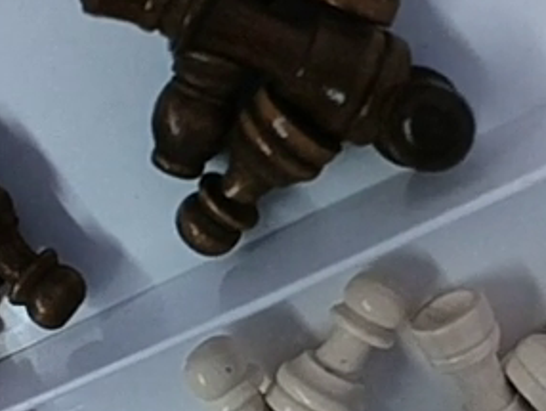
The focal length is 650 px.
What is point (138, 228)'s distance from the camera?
0.354ft

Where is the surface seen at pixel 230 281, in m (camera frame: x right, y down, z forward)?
(-0.006, 0.011, 0.090)

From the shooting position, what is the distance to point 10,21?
0.337 ft

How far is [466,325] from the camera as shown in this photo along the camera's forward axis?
3.73 inches

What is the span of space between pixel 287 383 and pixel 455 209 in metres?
0.04

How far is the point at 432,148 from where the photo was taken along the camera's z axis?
0.255 ft

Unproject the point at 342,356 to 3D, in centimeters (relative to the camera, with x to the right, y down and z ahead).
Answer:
(1.1, 2.4, 10.0)

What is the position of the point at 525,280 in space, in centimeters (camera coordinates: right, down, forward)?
(4.3, 1.3, 10.4)

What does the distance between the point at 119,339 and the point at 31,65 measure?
48mm

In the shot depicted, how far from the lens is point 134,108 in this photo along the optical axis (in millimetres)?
104

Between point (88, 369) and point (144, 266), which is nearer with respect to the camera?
point (88, 369)

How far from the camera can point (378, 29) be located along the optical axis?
8.8 cm

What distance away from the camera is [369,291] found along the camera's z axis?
0.10m

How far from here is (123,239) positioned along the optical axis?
109 millimetres

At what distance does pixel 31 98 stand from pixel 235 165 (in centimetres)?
3.9

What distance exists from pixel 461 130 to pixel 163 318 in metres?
0.05

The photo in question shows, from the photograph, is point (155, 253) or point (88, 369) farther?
point (155, 253)

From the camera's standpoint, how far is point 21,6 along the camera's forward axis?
102 millimetres

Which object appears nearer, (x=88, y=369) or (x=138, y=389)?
(x=88, y=369)

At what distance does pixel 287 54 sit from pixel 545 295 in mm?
60
